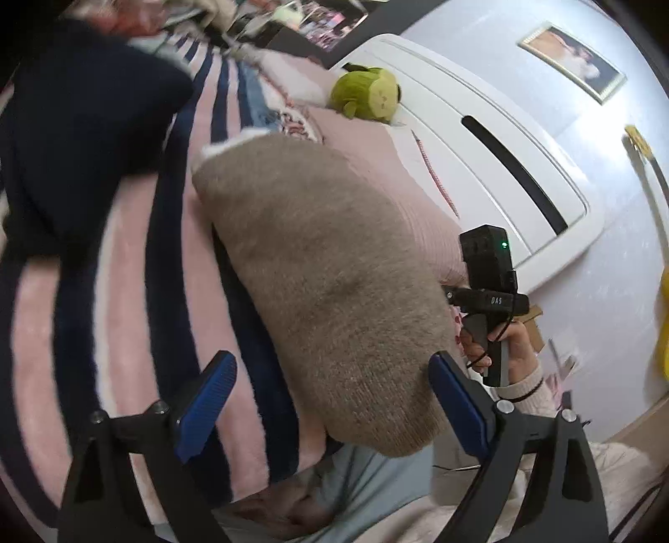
How much farther off is the green plush toy near (368, 94) than the taupe knitted garment near (318, 267)?
1: 48.4 centimeters 2: 74.6 centimeters
1
What is the distance between the green plush toy near (368, 94) and the pink-and-navy striped blanket near (126, 293), measured point to point?
1: 81.1 centimeters 2: 52.4 centimeters 3: 125.5 centimeters 4: 33.8 centimeters
1
How far from pixel (529, 233) is the white headboard near (502, 138)?
1: 34.3 centimeters 2: 16.6 centimeters 3: 70.7 centimeters
1
